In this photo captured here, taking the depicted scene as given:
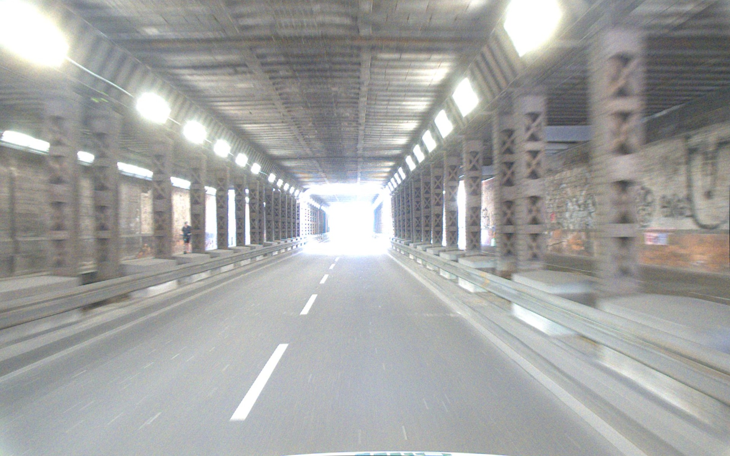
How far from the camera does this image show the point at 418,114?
1827 cm

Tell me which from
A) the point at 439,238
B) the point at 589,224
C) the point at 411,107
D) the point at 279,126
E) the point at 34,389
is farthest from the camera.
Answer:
the point at 589,224

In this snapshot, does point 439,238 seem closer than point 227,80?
No

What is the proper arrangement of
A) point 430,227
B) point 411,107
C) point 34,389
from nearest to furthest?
point 34,389, point 411,107, point 430,227

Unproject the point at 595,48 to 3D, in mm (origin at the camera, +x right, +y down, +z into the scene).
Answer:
(2571, -1914, 7010)

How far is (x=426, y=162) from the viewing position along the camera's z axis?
78.0 ft

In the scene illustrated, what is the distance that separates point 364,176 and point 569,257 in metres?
19.4

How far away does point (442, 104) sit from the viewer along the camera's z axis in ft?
55.9

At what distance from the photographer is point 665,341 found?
4.76 m

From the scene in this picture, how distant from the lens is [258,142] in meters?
23.8

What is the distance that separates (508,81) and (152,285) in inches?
316

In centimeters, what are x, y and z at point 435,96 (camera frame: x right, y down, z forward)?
(168, -316, 1597)

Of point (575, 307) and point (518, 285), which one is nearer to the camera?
point (575, 307)

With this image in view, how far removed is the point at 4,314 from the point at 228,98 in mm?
9558

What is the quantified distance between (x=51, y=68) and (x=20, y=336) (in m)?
3.96

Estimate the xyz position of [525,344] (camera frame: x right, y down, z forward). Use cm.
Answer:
(191, 143, 761)

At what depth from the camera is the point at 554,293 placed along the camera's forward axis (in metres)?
7.62

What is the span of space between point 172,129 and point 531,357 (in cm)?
1168

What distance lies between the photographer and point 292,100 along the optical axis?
648 inches

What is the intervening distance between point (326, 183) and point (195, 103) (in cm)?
3082

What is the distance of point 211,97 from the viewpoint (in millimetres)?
15815

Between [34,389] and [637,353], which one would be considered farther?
[34,389]

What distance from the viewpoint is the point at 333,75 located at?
13816 millimetres
